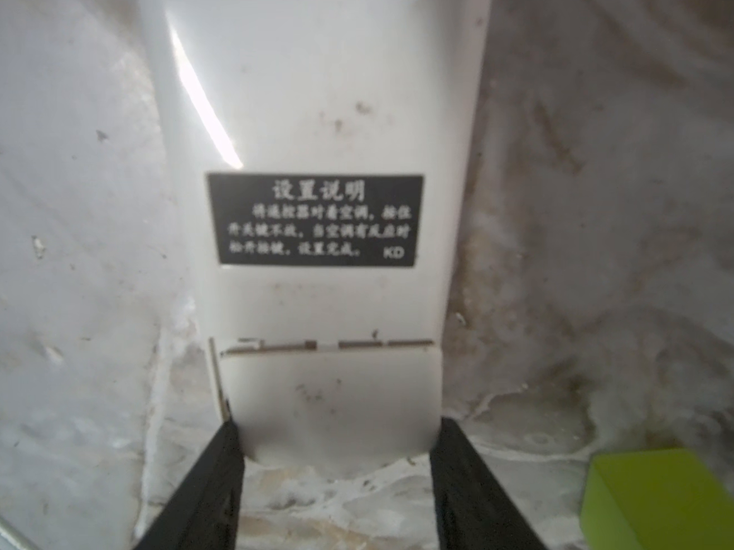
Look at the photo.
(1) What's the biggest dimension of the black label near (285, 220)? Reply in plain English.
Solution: Probably 3.7 centimetres.
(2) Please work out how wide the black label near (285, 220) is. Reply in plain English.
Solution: It measures about 1.6 centimetres.
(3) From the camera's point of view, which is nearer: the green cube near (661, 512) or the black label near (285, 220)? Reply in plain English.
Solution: The black label sits closer.
